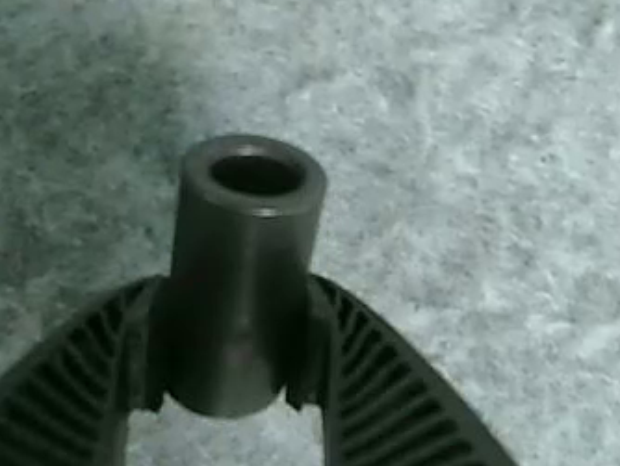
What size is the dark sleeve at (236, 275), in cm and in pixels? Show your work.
True size: about 4.0 cm
Edge pixels: (219, 417), (253, 135)
Size in pixels = sqrt((253 - 219)^2 + (417 - 135)^2) = 284 px
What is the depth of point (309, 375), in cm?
11.3
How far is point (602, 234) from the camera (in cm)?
16.8
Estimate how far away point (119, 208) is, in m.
0.151
